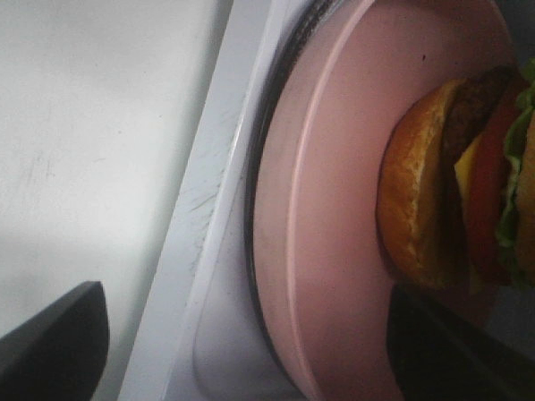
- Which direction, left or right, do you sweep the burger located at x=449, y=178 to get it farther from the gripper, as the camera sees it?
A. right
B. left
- A. right
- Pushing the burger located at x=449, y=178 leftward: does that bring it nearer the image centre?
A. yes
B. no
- A. yes
